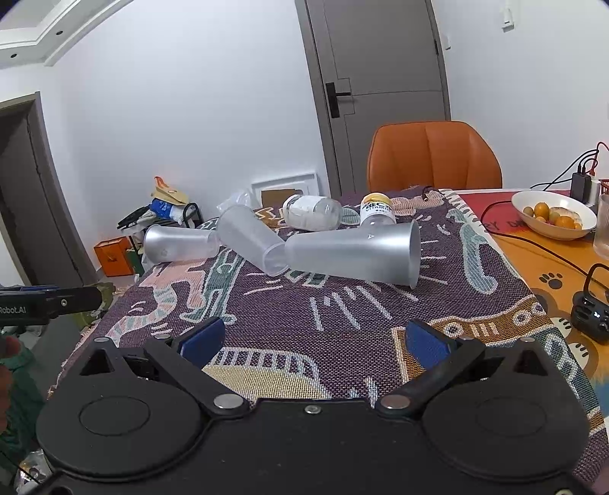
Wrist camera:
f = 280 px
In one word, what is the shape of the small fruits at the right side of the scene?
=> Round
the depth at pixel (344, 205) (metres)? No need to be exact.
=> The camera is 0.6 metres from pixel (344, 205).
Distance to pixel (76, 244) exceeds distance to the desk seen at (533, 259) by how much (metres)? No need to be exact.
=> Estimated 1.6 metres.
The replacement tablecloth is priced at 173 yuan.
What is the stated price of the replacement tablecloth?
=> 173 yuan
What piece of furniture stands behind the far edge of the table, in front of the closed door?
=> An orange-brown chair
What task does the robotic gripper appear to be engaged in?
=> It appears to be preparing to handle the translucent cups lying on the table.
